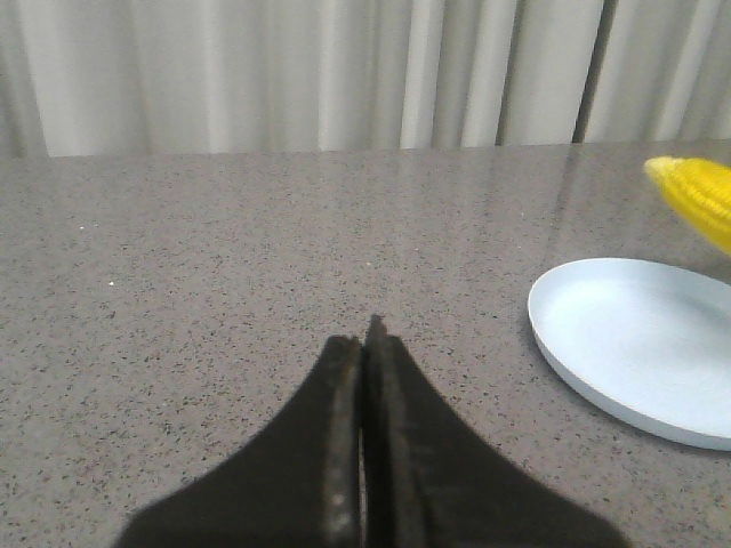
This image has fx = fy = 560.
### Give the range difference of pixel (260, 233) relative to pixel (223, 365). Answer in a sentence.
The gap is 15.3 centimetres.

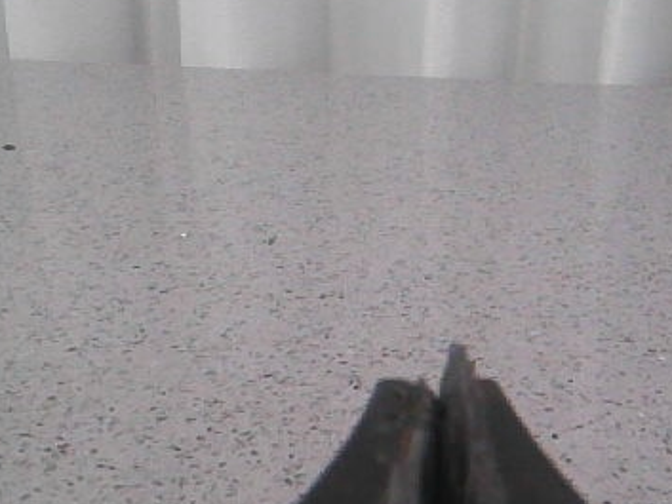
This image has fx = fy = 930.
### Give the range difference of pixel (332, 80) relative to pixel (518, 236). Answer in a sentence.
The gap is 27.0 centimetres.

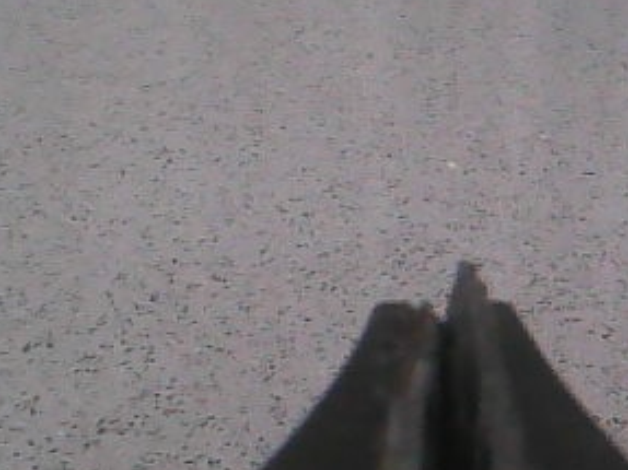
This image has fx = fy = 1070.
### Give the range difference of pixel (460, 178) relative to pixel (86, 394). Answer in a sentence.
The gap is 9.8 centimetres.

